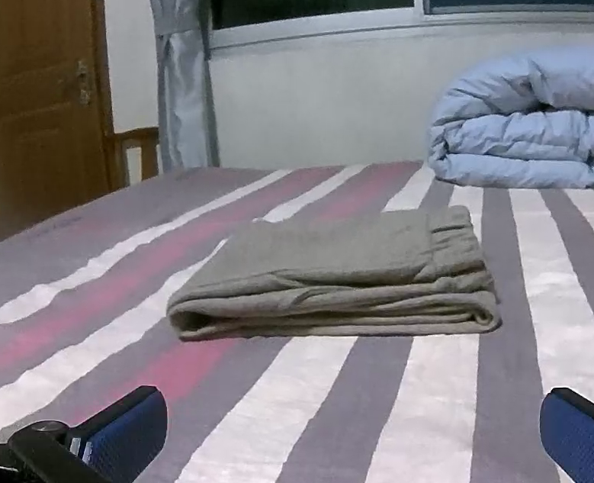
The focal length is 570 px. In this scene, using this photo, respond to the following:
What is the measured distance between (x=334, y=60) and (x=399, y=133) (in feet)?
1.156

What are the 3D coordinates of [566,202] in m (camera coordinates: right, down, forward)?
(0.432, -0.065, 0.842)

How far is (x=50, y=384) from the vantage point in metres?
0.421

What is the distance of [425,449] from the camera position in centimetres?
29.8

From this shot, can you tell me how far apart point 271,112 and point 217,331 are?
1.646 meters

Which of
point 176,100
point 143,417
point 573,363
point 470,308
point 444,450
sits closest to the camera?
point 143,417

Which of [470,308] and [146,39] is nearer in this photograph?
[470,308]

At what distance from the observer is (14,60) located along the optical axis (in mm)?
2244

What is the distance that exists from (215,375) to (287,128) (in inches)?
66.88

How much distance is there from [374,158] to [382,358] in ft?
5.277

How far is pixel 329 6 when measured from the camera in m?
1.956

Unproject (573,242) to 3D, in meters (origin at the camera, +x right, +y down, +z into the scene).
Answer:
(0.327, 0.000, 0.619)

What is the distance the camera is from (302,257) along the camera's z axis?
1.742 feet

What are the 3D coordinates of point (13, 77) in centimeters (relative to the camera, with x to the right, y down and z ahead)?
(-129.1, -73.5, 226.5)

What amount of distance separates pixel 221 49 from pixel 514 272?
1.769 meters

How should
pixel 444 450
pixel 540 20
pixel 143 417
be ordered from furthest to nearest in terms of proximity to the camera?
1. pixel 540 20
2. pixel 444 450
3. pixel 143 417

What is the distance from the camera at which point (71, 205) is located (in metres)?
2.323

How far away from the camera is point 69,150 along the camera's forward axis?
2263 mm

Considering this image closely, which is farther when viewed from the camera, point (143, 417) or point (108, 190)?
point (108, 190)

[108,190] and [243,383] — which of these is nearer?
[243,383]

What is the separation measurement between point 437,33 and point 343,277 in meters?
1.623

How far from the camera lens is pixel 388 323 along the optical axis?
18.43 inches

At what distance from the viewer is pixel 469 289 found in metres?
0.478
